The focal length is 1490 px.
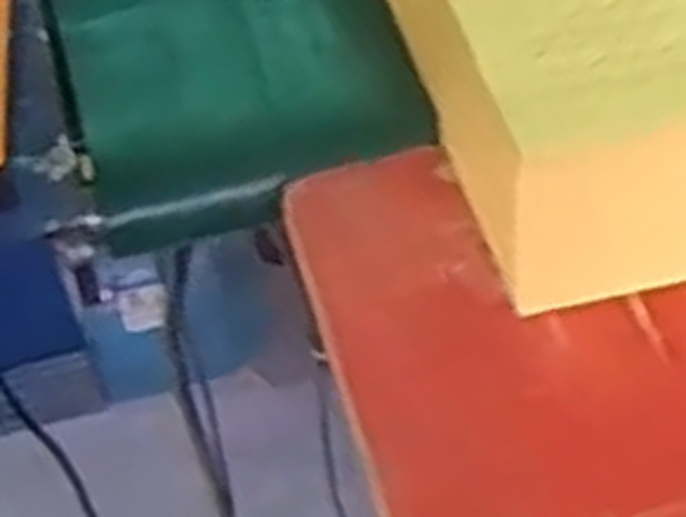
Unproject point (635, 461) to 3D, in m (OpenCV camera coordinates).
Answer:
(0.123, 0.086, 0.630)

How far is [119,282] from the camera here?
124.3 centimetres

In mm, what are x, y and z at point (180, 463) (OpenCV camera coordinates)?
(-168, 212, 1532)

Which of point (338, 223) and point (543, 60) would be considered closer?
point (543, 60)

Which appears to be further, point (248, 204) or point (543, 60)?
point (248, 204)

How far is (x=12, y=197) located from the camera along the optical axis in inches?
28.53

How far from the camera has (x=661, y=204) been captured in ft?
2.150

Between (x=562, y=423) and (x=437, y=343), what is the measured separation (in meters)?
0.067

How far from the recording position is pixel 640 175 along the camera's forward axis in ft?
2.099

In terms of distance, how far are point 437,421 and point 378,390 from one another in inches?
1.18

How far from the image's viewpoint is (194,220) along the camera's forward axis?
0.749 m

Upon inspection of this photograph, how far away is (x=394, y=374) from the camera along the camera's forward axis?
66.0 cm

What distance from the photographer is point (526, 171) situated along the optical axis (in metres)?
0.623

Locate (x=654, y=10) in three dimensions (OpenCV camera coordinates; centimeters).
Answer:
(13.7, -10.9, 65.4)

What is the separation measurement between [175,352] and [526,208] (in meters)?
0.722

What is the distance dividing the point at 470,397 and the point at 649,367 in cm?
8.1

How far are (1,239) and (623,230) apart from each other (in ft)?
0.927

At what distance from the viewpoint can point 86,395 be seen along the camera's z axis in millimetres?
1348

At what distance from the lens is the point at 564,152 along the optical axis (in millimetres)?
621
